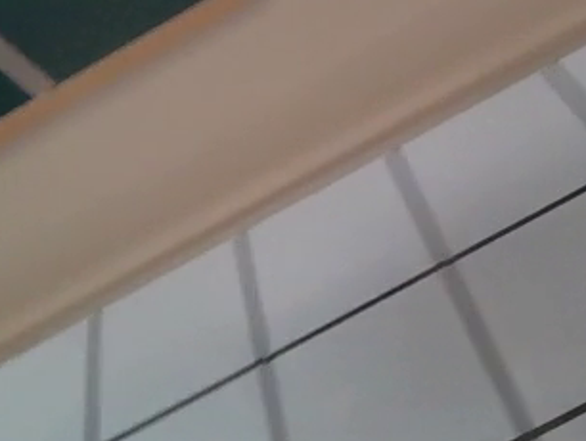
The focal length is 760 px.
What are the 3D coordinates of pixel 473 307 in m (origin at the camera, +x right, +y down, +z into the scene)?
(0.080, 0.039, 0.328)

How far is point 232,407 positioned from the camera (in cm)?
36.4

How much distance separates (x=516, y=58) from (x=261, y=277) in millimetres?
192

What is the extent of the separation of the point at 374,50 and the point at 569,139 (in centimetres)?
12.4

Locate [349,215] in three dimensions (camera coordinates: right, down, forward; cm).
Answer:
(3.1, -0.3, 41.0)

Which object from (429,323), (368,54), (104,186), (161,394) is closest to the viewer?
(429,323)

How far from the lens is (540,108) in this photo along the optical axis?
38.9 cm

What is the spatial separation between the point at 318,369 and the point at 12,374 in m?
0.210

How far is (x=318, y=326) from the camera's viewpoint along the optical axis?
0.368 meters

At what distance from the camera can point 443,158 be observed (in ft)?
1.317

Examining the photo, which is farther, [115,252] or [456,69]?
[115,252]

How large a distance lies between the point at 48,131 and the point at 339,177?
15.9 cm

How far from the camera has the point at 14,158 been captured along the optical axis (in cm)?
44.0

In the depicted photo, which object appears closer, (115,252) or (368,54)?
(368,54)

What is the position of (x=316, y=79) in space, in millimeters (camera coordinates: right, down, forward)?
(15, -80, 434)

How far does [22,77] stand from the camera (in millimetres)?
414

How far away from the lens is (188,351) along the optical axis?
15.92 inches

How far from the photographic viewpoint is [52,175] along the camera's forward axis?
17.68 inches

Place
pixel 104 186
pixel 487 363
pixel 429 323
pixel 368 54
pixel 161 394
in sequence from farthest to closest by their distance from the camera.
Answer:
pixel 104 186 > pixel 368 54 > pixel 161 394 > pixel 429 323 > pixel 487 363

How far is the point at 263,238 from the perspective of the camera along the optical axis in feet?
1.424

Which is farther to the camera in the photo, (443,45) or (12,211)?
(12,211)

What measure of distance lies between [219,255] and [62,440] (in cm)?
12.5

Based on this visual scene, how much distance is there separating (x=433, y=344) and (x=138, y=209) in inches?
8.52
